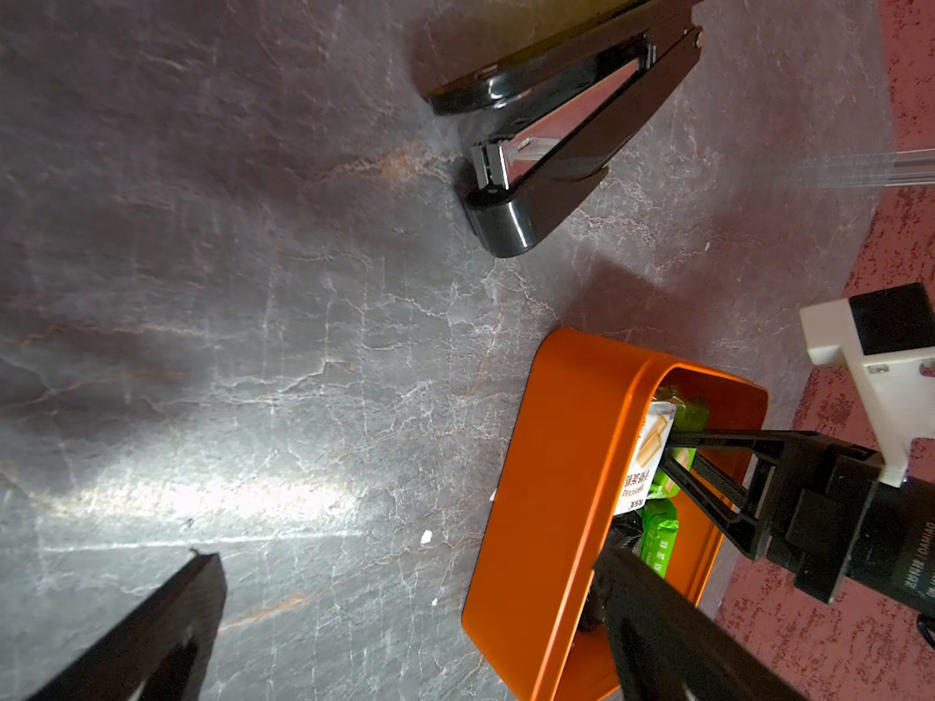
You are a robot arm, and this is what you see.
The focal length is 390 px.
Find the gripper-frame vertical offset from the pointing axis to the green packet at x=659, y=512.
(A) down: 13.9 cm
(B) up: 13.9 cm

(A) down: 13.9 cm

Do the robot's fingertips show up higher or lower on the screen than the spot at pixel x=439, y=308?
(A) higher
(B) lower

(B) lower

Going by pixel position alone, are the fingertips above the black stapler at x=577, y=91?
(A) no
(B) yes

(A) no

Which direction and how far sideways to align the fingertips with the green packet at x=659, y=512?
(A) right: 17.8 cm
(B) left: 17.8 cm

(A) right: 17.8 cm

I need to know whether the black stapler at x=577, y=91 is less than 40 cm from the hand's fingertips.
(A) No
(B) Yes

(B) Yes

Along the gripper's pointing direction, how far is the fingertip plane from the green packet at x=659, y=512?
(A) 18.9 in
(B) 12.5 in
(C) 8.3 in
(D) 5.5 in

(D) 5.5 in

